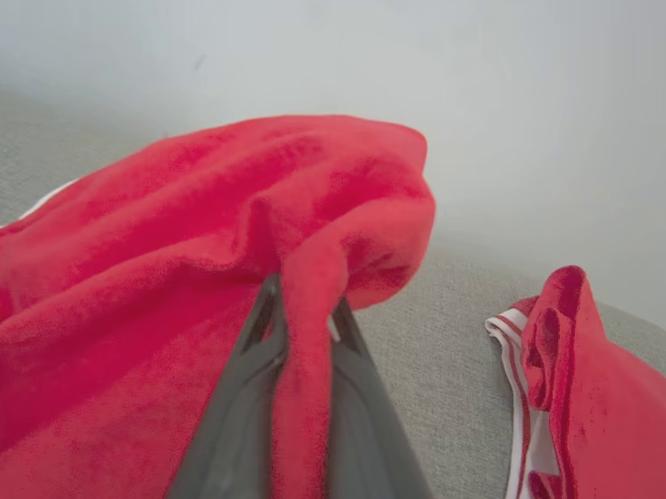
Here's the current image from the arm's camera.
**Question:** please estimate depth for pixel <467, 418>
Spell it out.
**Answer:** nineteen centimetres

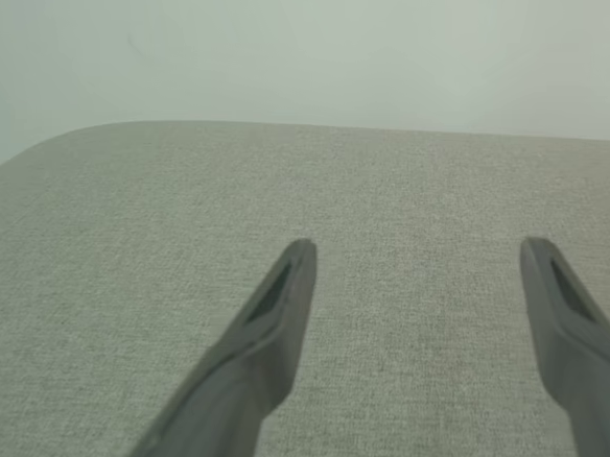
**Question:** please estimate depth for pixel <578, 124>
Spell it out.
**Answer:** fifty-eight centimetres

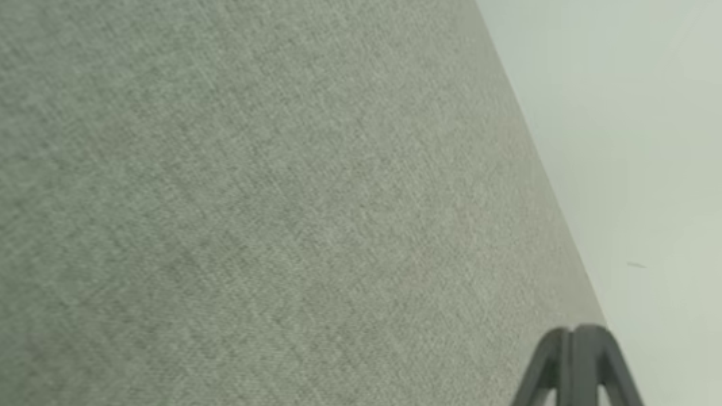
**Question:** please estimate depth for pixel <25, 253>
Spell it out.
**Answer:** seventeen centimetres

